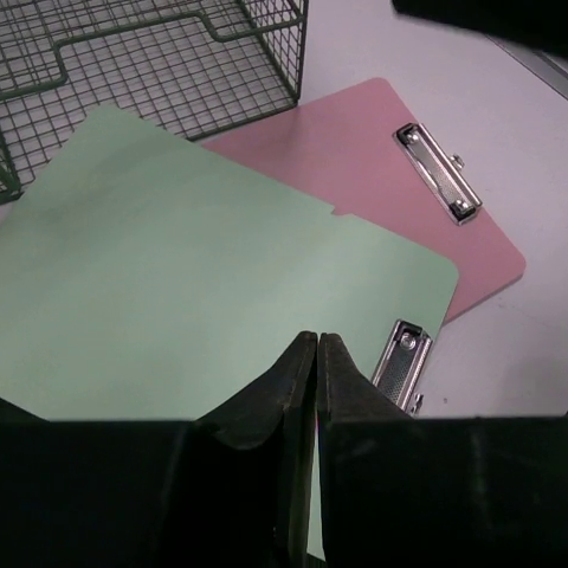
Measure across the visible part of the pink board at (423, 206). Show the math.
Actual size ≈ 23.2 cm
Edges: (291, 111), (520, 275)
Apparent size = √((520 - 291)² + (275 - 111)²) = 282 px
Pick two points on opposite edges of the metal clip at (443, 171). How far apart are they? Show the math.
Actual size ≈ 9.8 cm
Edges: (408, 123), (475, 214)
Apparent size = √((475 - 408)² + (214 - 123)²) = 113 px
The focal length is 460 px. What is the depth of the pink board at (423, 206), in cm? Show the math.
Distance from the camera = focal length × actual size / apparent size = 460 × 23.2 / 282 = 37.8 cm
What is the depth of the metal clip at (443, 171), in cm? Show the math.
Distance from the camera = focal length × actual size / apparent size = 460 × 9.8 / 113 = 39.9 cm
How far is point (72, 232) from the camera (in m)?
0.325
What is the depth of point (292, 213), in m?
0.355
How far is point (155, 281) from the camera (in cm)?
32.1
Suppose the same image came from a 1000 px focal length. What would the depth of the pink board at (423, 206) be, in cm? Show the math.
Distance from the camera = focal length × actual size / apparent size = 1000 × 23.2 / 282 = 82.3 cm
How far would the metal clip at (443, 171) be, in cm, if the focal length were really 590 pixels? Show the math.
Distance from the camera = focal length × actual size / apparent size = 590 × 9.8 / 113 = 51.2 cm
